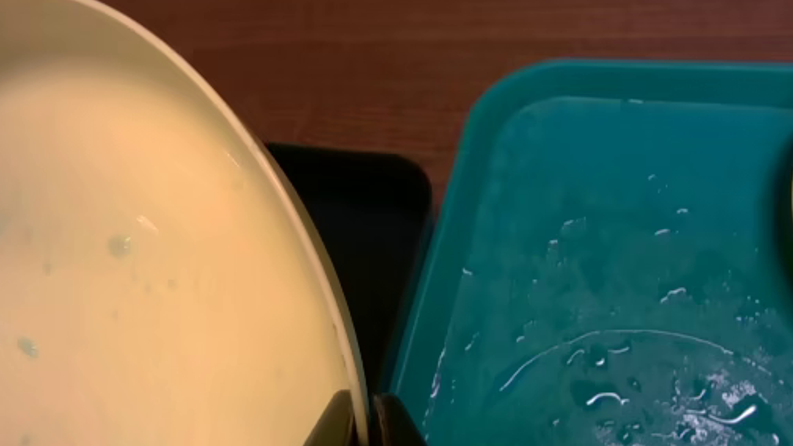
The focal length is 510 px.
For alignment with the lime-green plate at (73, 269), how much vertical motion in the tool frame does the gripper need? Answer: Up by 1.0 cm
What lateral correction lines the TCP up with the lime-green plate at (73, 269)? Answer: Left by 7.3 cm
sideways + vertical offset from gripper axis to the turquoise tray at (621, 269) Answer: Right by 11.6 cm; down by 4.0 cm
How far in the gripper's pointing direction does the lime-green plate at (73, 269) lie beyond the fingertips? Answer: About 4.0 cm
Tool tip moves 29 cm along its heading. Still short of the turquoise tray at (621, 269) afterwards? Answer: No
